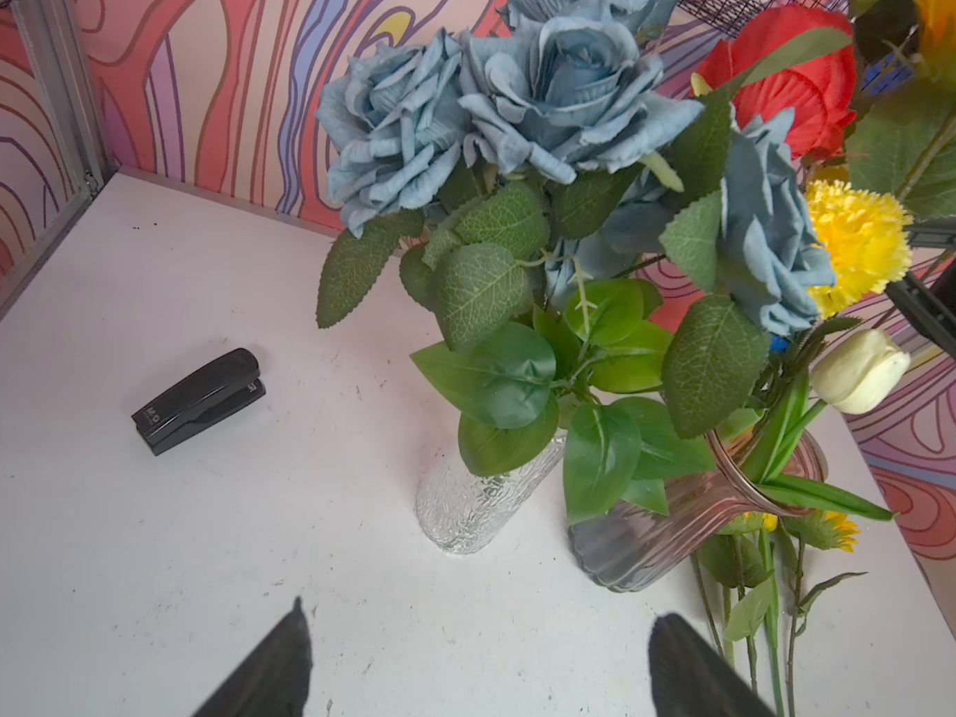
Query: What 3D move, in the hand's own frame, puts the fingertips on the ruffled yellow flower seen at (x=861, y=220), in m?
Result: 0.181 m right, then 0.050 m up, then 0.164 m forward.
